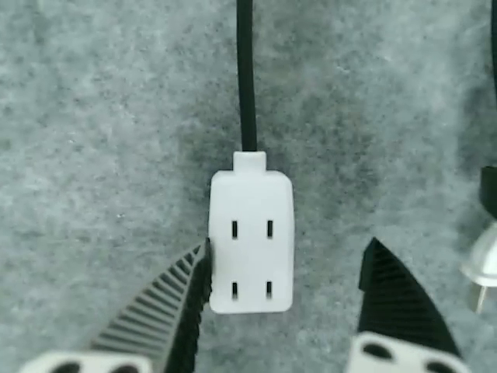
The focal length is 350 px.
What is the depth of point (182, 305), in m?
0.089
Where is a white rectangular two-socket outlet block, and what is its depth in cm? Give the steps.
Position in the image: (251, 233)
Edges: (251, 151), (251, 312)
Apparent span = 312 - 151 = 161 px
Real span ~ 5.6 cm
Depth = focal length * real span / apparent span = 350 * 5.6 / 161 = 12.2 cm
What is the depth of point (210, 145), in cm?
13.3
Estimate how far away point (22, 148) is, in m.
0.124
